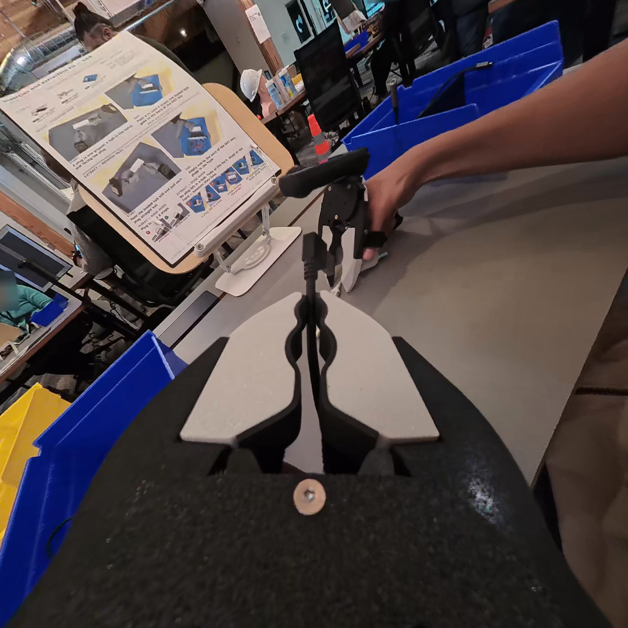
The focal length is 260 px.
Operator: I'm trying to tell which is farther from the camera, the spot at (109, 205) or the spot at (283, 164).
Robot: The spot at (283, 164).
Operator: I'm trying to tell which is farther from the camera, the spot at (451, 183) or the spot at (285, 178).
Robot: The spot at (451, 183).
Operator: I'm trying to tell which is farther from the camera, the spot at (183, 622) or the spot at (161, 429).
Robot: The spot at (161, 429).
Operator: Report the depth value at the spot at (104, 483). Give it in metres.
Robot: 0.054 meters.
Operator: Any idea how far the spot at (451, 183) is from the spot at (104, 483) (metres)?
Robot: 0.534 meters.
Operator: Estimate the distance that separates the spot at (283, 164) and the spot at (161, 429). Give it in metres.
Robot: 0.578 meters.
